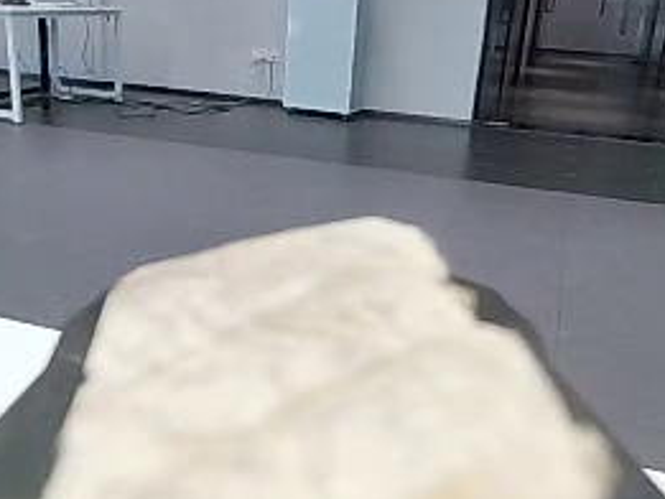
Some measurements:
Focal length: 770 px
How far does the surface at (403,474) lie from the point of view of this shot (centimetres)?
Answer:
6.4 cm
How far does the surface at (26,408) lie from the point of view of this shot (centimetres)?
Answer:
7.3 cm
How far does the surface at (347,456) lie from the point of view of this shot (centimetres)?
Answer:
6.6 cm
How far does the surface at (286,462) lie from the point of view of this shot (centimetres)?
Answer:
6.5 cm
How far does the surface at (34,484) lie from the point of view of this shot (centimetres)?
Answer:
6.5 cm
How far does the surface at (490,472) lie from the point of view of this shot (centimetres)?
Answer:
6.5 cm
